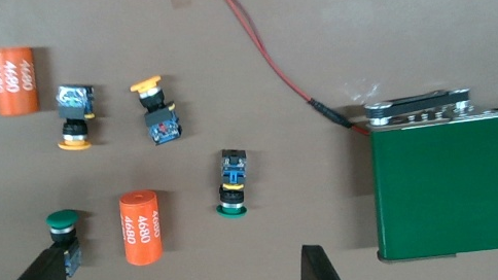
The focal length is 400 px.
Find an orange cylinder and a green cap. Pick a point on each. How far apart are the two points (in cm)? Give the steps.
Orange cylinder: pixel (140, 216), depth ≈ 47.7 cm
Green cap: pixel (60, 219), depth ≈ 50.2 cm
Gap across the image ≈ 10.7 cm
Depth gap = 50.2 − 47.7 = 2.5 cm
Straight-line distance = √(gap across the image² + depth gap²) = √(10.7² + 2.5²) = 11.0 cm
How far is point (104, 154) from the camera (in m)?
0.51
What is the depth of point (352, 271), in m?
0.52
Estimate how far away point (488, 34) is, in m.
0.46
